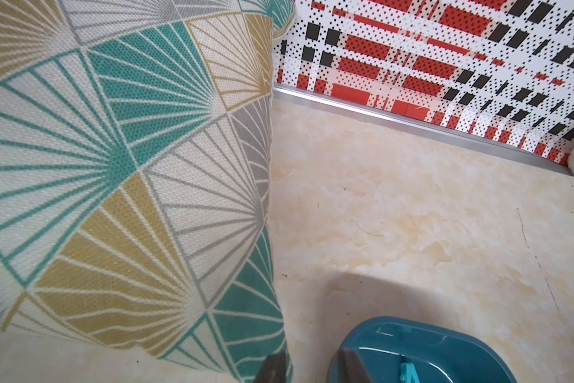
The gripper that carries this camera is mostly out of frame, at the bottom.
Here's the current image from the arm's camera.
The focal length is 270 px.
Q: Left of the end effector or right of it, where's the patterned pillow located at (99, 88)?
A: The answer is left.
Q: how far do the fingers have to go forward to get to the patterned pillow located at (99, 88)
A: Approx. 9.3 centimeters.
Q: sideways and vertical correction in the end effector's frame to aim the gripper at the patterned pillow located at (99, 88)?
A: Shift 11.2 centimeters to the left and 8.0 centimeters up.
